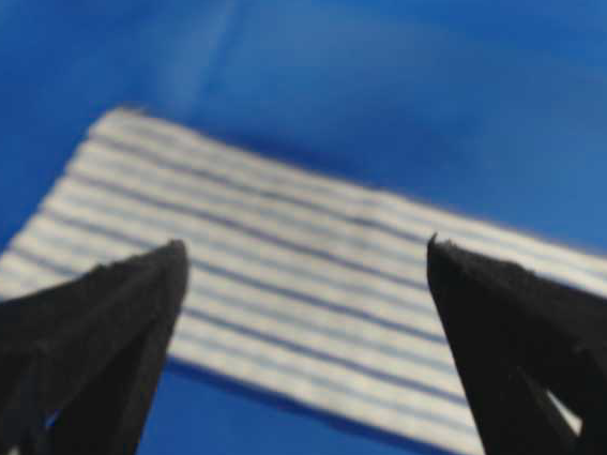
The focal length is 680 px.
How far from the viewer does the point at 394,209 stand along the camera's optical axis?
401 mm

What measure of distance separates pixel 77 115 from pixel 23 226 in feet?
0.280

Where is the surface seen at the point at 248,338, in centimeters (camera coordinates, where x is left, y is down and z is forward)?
(2.8, 5.6, 34.4)

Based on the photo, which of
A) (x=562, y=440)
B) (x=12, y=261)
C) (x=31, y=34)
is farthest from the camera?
(x=31, y=34)

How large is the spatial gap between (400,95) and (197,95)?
0.135m

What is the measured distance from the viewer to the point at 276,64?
46.2 cm

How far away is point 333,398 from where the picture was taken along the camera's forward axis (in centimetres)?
33.1

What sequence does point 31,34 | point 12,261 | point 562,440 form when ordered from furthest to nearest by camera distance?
1. point 31,34
2. point 12,261
3. point 562,440

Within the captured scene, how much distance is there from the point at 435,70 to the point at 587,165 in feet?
0.393

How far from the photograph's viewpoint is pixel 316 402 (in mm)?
329

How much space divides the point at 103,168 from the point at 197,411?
0.511ft

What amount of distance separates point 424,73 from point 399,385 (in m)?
0.233

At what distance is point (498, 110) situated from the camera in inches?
18.12

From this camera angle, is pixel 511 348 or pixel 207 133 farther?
pixel 207 133

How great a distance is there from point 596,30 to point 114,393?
1.633 ft

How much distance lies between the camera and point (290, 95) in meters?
0.447

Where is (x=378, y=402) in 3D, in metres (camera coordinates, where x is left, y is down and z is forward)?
(-0.037, 0.085, 0.332)

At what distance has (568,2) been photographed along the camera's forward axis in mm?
524

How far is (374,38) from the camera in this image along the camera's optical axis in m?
0.489

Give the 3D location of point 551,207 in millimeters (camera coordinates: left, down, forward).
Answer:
(-150, -12, 415)

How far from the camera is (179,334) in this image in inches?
13.44

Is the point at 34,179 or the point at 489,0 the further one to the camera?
the point at 489,0

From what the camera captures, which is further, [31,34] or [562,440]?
[31,34]
